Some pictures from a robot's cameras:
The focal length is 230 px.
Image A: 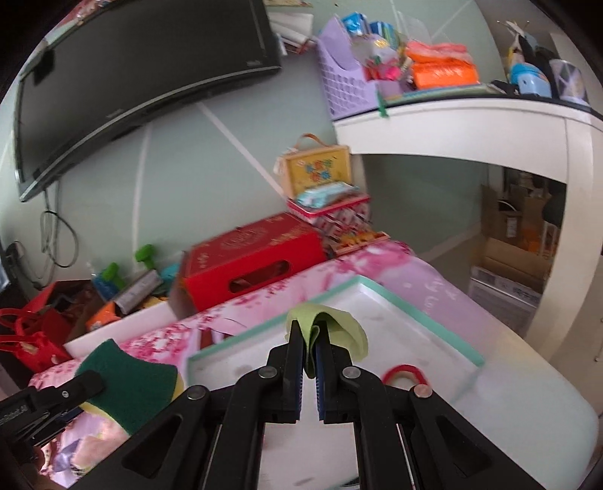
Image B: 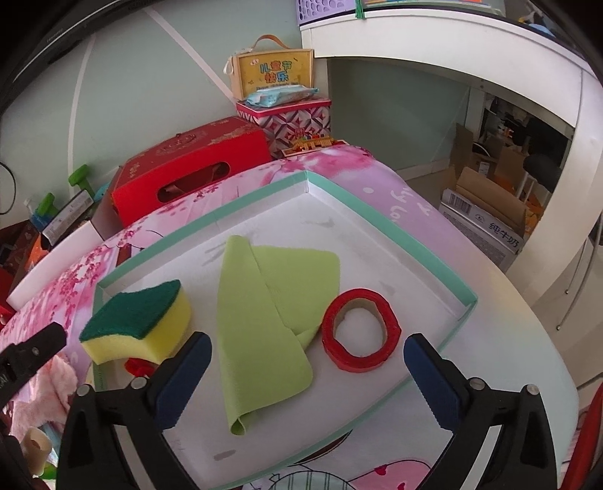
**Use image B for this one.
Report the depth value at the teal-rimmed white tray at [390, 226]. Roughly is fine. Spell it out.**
Twenty centimetres

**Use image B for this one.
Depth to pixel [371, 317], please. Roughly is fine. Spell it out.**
Seventeen centimetres

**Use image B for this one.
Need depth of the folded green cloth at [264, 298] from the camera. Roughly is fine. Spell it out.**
Eighteen centimetres

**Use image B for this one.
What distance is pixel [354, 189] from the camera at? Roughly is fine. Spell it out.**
Twenty-eight centimetres

